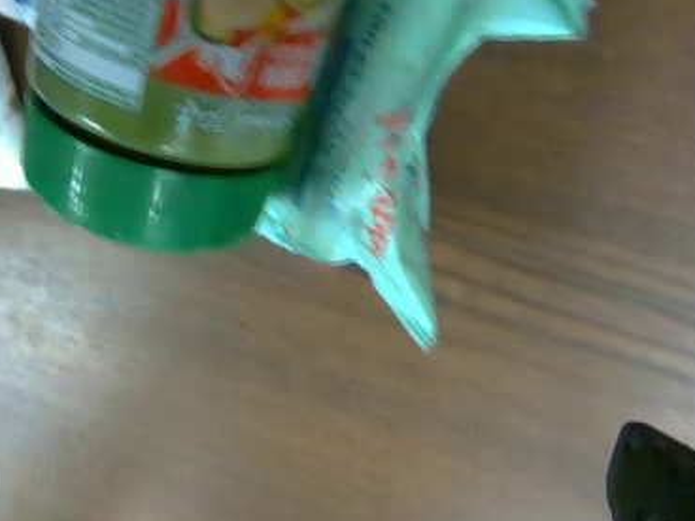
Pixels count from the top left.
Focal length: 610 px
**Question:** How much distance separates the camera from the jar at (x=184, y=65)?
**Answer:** 11.9 centimetres.

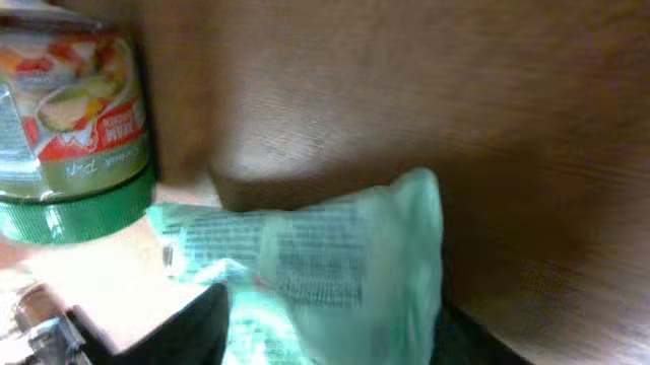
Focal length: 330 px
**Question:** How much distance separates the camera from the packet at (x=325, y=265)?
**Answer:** 8.6 centimetres.

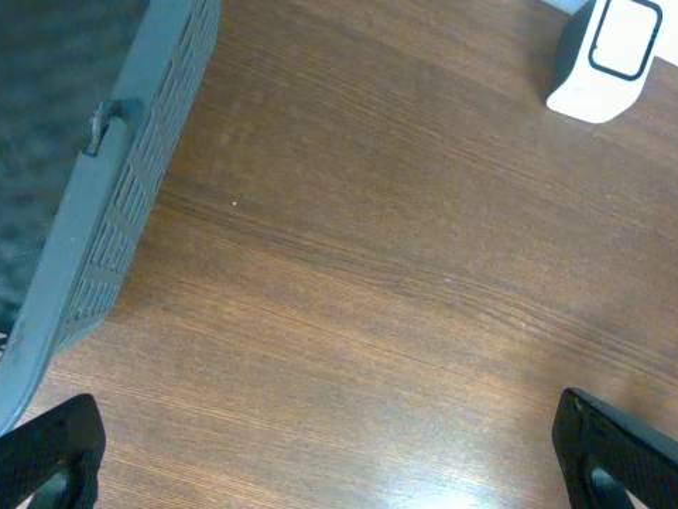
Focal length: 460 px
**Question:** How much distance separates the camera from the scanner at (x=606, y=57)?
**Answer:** 52.0 centimetres.

